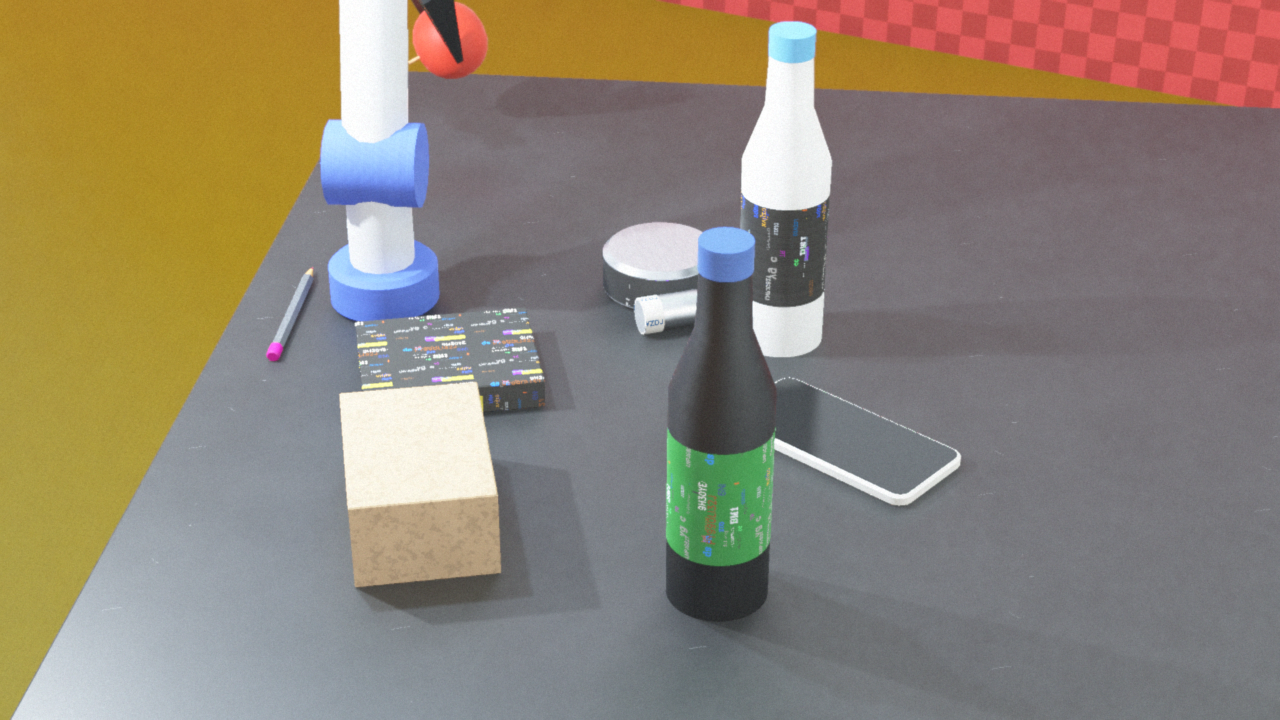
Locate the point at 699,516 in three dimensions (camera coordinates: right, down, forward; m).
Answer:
(0.033, 0.087, 1.119)

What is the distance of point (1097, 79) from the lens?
4.143 meters

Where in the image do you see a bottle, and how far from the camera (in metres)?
(788, 200), 1.344 metres

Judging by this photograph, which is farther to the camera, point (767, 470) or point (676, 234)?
point (676, 234)

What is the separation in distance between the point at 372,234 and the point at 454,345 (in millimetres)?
109

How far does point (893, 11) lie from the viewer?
427.8 cm

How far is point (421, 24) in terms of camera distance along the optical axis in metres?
1.660

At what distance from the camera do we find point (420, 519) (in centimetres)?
116.3

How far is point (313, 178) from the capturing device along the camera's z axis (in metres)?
1.650

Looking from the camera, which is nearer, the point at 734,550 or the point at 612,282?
the point at 734,550

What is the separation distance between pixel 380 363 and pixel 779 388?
0.885 feet

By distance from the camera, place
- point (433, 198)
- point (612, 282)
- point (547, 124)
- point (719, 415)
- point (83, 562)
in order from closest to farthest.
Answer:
point (719, 415) → point (612, 282) → point (433, 198) → point (547, 124) → point (83, 562)

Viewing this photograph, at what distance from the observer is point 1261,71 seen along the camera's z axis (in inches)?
156.69

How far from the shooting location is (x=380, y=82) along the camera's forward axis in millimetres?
1380

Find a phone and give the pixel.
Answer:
(857, 444)

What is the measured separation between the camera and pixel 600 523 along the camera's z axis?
4.058 feet

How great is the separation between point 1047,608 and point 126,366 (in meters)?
2.258

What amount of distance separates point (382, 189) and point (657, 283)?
20.7 cm

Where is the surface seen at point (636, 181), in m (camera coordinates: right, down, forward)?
(-0.003, -0.146, 1.646)
